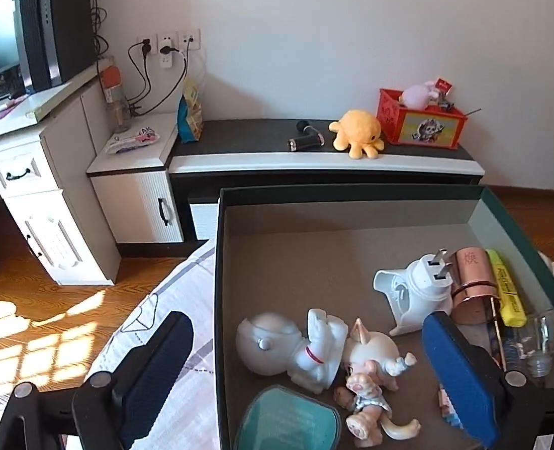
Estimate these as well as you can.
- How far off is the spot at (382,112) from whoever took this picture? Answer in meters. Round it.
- About 1.18 m.
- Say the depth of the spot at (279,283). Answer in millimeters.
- Close to 254 mm.
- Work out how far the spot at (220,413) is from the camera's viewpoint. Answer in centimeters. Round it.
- Depth: 13 cm.
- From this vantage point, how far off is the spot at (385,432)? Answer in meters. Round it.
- Close to 0.16 m.
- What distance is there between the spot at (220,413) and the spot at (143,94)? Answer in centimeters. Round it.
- approx 126 cm
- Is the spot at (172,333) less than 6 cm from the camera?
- no
